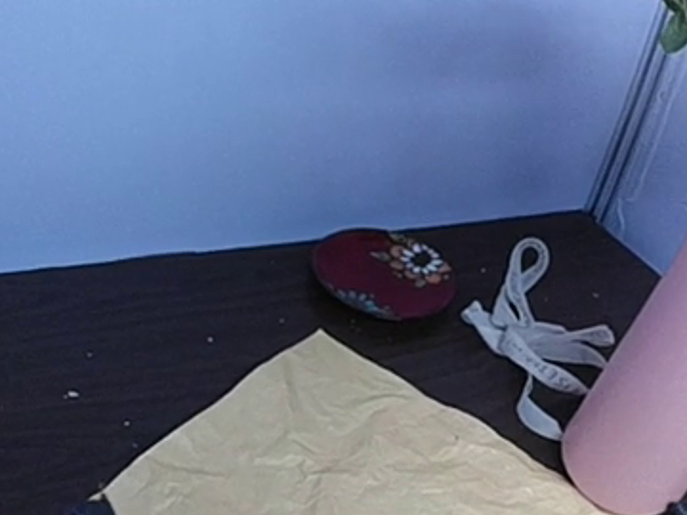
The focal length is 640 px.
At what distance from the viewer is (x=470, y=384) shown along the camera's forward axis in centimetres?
58.6

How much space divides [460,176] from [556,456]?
397mm

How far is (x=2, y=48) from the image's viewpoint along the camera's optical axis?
483mm

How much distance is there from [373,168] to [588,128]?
35.3 cm

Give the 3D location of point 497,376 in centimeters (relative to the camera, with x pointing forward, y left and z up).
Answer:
(60.1, -14.7, -11.6)

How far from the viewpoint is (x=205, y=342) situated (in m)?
0.572

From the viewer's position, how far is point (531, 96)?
2.552 feet

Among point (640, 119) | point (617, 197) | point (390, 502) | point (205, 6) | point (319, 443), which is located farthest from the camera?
point (617, 197)

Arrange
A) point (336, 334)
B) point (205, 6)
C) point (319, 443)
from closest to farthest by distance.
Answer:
point (319, 443) < point (205, 6) < point (336, 334)

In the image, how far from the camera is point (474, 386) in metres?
0.585

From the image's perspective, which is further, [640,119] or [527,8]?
[640,119]

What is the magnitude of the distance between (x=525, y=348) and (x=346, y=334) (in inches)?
6.79

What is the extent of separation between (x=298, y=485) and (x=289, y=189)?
34.4 centimetres

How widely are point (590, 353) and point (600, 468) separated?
18.9 centimetres

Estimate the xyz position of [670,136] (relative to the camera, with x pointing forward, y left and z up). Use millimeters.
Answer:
(838, -475, 172)

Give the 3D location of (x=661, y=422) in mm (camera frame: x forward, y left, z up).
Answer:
(418, -228, -123)

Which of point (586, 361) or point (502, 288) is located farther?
point (502, 288)

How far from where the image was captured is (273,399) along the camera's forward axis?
0.524 m

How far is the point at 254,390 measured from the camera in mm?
526

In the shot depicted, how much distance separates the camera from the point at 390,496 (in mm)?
465

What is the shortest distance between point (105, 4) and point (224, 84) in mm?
141

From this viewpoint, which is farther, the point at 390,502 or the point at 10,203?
the point at 10,203

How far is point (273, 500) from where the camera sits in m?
0.446
